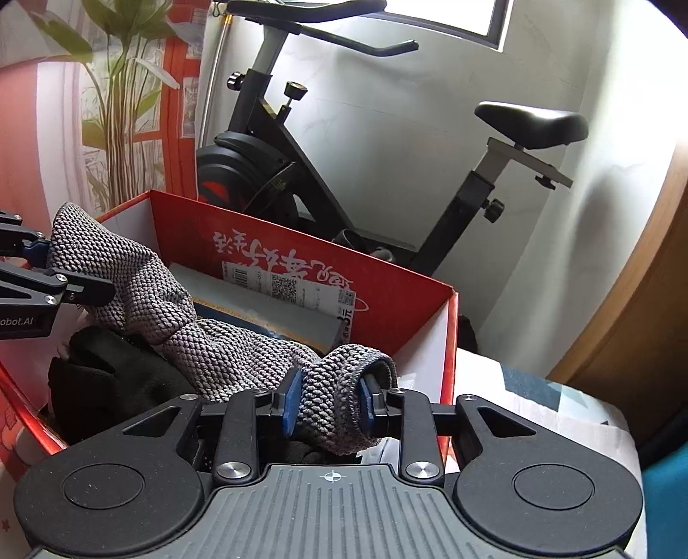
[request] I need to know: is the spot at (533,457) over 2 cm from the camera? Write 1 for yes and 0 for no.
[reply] 1
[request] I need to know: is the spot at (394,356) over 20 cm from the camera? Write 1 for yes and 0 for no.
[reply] 1
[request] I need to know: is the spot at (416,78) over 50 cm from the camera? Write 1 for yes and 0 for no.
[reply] 1
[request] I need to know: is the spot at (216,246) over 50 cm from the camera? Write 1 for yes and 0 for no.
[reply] 0
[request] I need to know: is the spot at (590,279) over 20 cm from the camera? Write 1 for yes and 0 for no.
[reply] 1
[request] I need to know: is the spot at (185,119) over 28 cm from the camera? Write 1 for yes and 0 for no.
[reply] 1
